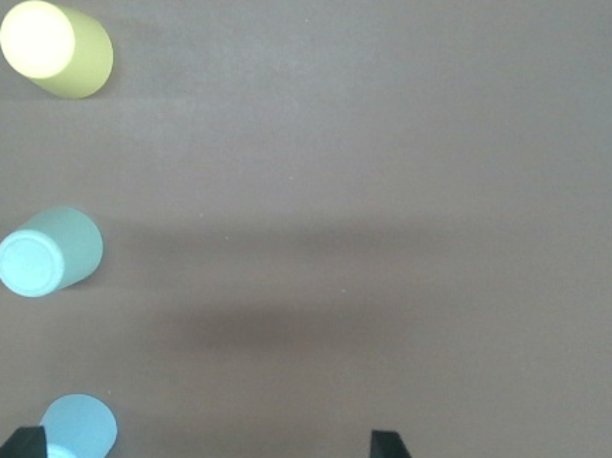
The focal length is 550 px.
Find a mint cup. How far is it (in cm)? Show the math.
Position in the image: (54, 252)
Opposite edges: (33, 216), (63, 288)
Apparent size = sqrt((63 - 33)^2 + (288 - 216)^2) = 78 px
Real size: about 6.7 cm
Distance = focal length * real size / apparent size = 550 * 6.7 / 78 = 47.2 cm
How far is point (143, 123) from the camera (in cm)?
50.2
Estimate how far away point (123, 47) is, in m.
0.489
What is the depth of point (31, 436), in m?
0.140
